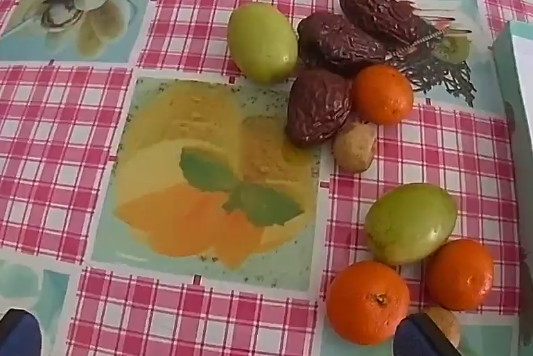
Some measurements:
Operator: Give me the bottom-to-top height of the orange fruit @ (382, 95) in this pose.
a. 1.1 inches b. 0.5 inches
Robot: a
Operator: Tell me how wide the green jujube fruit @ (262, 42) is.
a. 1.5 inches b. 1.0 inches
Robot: a
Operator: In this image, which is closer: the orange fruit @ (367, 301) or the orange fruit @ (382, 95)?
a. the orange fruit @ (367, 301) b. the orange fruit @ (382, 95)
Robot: a
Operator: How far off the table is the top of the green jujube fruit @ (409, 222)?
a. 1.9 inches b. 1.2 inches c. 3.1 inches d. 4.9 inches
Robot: b
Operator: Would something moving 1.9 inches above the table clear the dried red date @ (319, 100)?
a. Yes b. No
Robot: a
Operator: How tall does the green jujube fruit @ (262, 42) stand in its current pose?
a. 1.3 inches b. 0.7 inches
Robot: a
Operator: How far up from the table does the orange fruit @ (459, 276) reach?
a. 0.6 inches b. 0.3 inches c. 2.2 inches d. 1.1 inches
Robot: d
